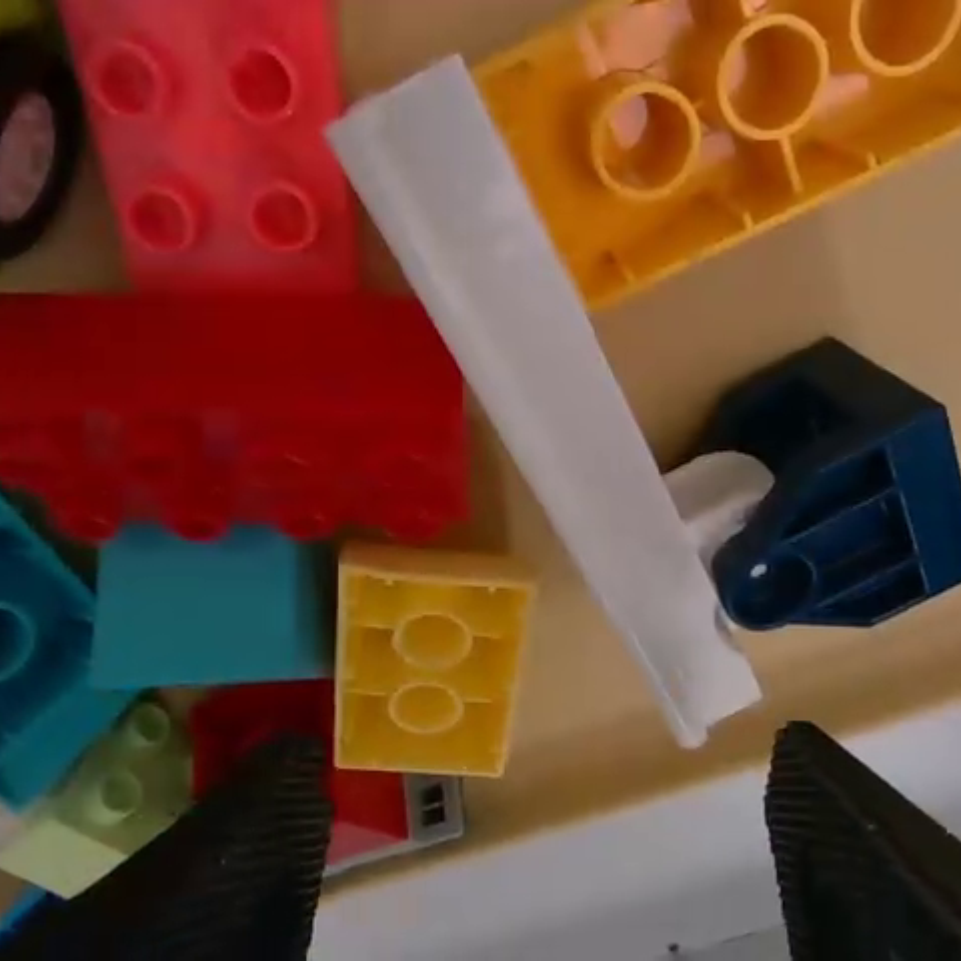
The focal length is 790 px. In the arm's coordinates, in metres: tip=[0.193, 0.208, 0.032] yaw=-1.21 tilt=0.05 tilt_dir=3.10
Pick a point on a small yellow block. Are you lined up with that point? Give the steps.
Small yellow block: at (431, 661)
Going straight down, the gripper lands at: (555, 594)
Gap right in the image ≈ -0.021 m
Gap up in the image ≈ -0.012 m
Image right, in the arm's axes = (cos(yaw), sin(yaw)) = (cos(-1.21), sin(-1.21)) = (0.353, -0.936)
Image up, in the arm's axes = (-sin(yaw), cos(yaw)) = (0.936, 0.353)
Move = gap right × image right + gap up × image up = -0.021 × (0.353, -0.936) + (-0.012) × (0.936, 0.353) = (-0.019, 0.015) m
New position = tip + move = (0.193, 0.208) + (-0.019, 0.015) = (0.174, 0.223) m
Length of the move = √((-0.019)² + 0.015²) = 0.024 m
Lined up (within 0.02 m)? 0.024 ≥ 0.02, so no
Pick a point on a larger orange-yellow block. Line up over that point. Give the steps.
Larger orange-yellow block: at (753, 129)
Going straight down, the gripper lands at: (555, 594)
Gap right in the image ≈ 0.024 m
Gap up in the image ≈ 0.068 m
Image right, in the arm's axes = (cos(yaw), sin(yaw)) = (cos(-1.21), sin(-1.21)) = (0.353, -0.936)
Image up, in the arm's axes = (-sin(yaw), cos(yaw)) = (0.936, 0.353)
Move = gap right × image right + gap up × image up = 0.024 × (0.353, -0.936) + 0.068 × (0.936, 0.353) = (0.072, 0.002) m
New position = tip + move = (0.193, 0.208) + (0.072, 0.002) = (0.265, 0.210) m
Length of the move = √(0.072² + 0.002²) = 0.072 m
Lined up before the move (within 0.02 m)? 0.072 ≥ 0.02, so no
